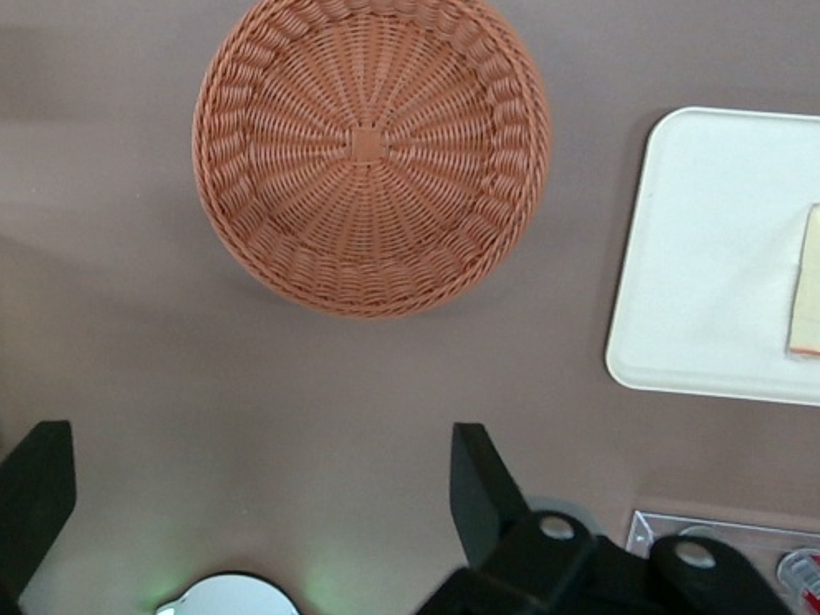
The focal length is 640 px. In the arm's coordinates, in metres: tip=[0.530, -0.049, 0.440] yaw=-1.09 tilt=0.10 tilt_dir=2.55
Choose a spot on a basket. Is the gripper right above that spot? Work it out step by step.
Basket: pixel (371, 123)
Going straight down, the gripper lands at: (341, 184)
Error right in the image ≈ 0.026 m
Error up in the image ≈ 0.054 m
Image right, in the arm's axes = (cos(yaw), sin(yaw)) = (cos(-1.09), sin(-1.09)) = (0.462, -0.887)
Image up, in the arm's axes = (-sin(yaw), cos(yaw)) = (0.887, 0.462)
Move = error right * image right + error up * image up = 0.026 * (0.462, -0.887) + 0.054 * (0.887, 0.462) = (0.060, 0.002) m
Target = tip + move = (0.530, -0.049) + (0.060, 0.002) = (0.590, -0.047) m
Distance to move = sqrt(0.060^2 + 0.002^2) = 0.060 m
Lined up (within 0.02 m)? 0.060 >= 0.02, so no
